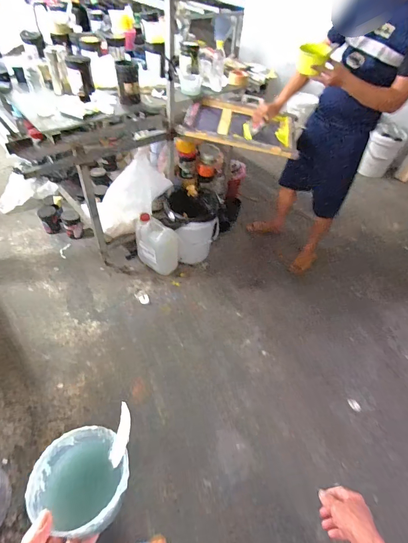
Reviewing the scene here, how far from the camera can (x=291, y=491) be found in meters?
1.077

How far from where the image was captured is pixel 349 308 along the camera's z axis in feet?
5.016

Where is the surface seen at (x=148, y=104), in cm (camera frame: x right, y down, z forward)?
(-25.1, -75.4, 135.5)

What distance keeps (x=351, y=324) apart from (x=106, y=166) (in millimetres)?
1706

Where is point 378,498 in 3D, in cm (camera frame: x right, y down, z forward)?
(60.8, 79.2, 104.8)

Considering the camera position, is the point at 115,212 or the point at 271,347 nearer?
the point at 271,347

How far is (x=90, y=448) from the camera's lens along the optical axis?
41.2cm

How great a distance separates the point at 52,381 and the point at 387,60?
5.889ft

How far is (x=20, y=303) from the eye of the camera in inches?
57.91

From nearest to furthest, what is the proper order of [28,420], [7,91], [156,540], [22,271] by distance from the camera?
[156,540] < [28,420] < [7,91] < [22,271]

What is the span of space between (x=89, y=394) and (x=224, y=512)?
0.663 meters

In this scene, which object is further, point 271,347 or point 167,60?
point 271,347

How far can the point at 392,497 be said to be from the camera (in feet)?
3.415

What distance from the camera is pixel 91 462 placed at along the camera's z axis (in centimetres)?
40.5

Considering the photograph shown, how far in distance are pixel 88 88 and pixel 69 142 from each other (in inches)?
11.68

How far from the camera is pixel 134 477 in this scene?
1.044m

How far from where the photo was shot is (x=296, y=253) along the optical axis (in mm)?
1789

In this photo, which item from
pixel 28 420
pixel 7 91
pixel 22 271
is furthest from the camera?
pixel 22 271

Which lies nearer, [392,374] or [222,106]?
[392,374]

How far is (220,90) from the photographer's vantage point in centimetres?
151.8

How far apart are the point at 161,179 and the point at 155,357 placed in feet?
2.800

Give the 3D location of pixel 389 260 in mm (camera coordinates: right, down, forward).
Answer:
(1241, -71, 2009)

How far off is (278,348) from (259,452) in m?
0.450
